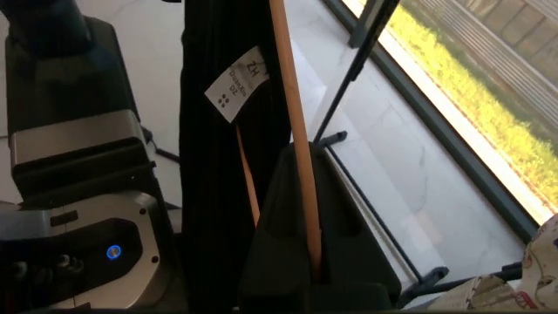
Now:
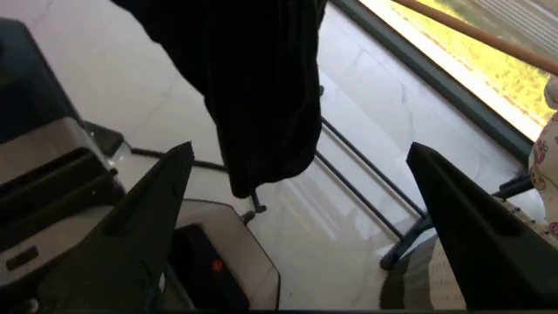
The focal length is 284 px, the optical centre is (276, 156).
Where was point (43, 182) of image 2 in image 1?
[96, 159]
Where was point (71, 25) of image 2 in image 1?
[135, 30]
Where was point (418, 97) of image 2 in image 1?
[437, 163]
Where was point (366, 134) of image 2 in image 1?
[379, 187]
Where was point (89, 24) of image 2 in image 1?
[150, 33]
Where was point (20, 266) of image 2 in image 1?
[61, 225]
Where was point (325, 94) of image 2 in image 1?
[347, 140]
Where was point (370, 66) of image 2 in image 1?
[396, 124]
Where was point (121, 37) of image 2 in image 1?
[175, 49]
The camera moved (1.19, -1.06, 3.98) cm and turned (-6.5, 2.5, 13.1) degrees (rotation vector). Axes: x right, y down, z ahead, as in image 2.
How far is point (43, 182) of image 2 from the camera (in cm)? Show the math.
Same point in image 1: (96, 159)
Lens distortion: small
Corrected for the turn = (96, 159) rotated by (6.5, -2.5, -13.1) degrees = (81, 170)
Disparity in x = 81 - 43 = 38 px
Pixels from centre = 81 - 276 = -195 px
Depth = (focal length * move right - pixels from centre * move ahead) / disparity = (284 * 1.19 - (-195) * 3.98) / 38 = (337.96 - (-776.1)) / 38 = 1114.06 / 38 = 29.3 cm
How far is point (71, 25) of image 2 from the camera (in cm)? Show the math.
Same point in image 1: (135, 30)
Lens distortion: small
Corrected for the turn = (135, 30) rotated by (6.5, -2.5, -13.1) degrees = (80, 26)
Disparity in x = 80 - 71 = 9 px, too small to triangulate
Estimated depth: about 114.3 cm
